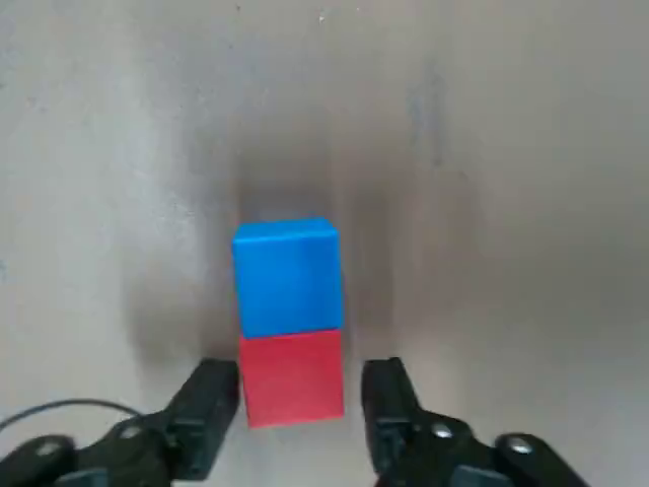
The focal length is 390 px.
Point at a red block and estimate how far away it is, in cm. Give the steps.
Position in the image: (293, 378)
Endpoints: (243, 383), (342, 375)
Apparent size = √((342 − 243)² + (383 − 375)²) = 99 px
Physical size ≈ 3.5 cm
Depth = focal length × physical size ÷ apparent size = 390 × 3.5 ÷ 99 = 13.8 cm
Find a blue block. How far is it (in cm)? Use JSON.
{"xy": [287, 275], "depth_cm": 12.8}
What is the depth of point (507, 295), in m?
0.180
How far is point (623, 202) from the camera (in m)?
0.180
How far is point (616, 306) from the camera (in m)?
0.190
